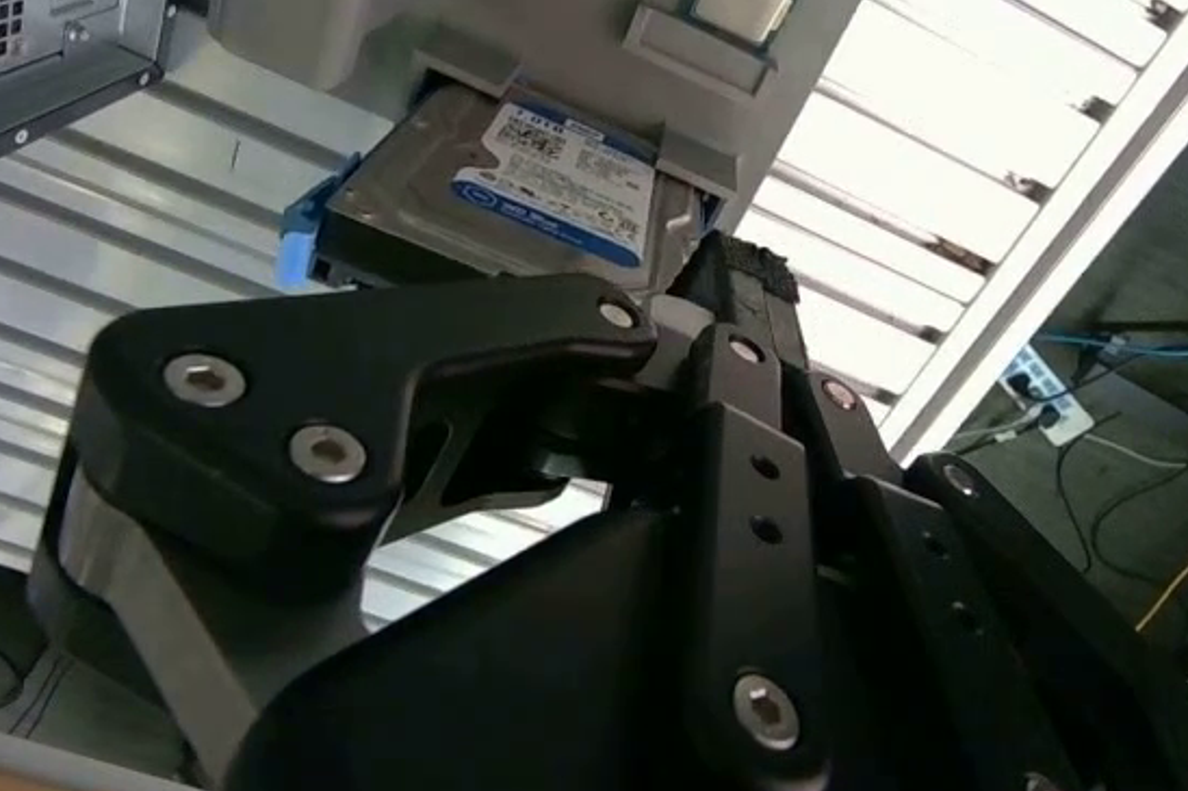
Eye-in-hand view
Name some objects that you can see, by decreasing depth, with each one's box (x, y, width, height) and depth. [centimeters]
white power strip: [999, 347, 96, 99]; 139.1 cm
hard drive: [314, 82, 395, 215]; 26.5 cm
blue plastic clip: [275, 154, 87, 134]; 20.9 cm

